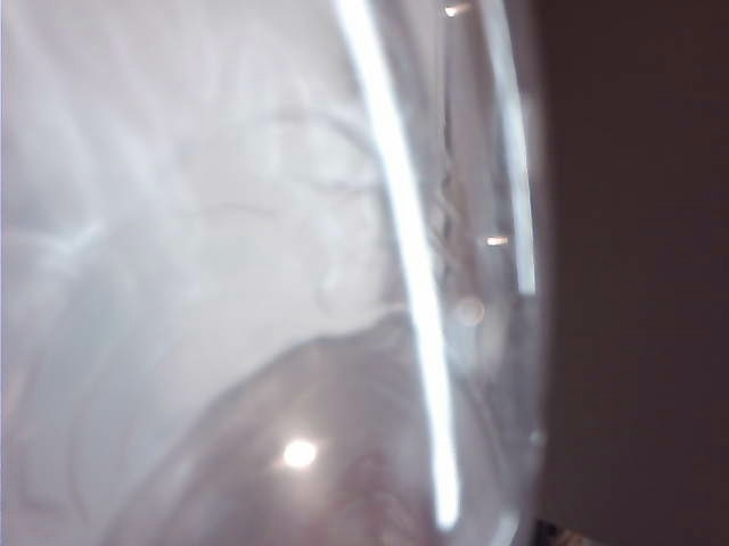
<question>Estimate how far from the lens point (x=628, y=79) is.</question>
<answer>~465 millimetres</answer>
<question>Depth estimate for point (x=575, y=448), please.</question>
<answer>~652 millimetres</answer>
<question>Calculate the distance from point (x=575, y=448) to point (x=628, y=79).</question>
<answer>~437 millimetres</answer>
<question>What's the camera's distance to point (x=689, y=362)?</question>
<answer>~530 millimetres</answer>
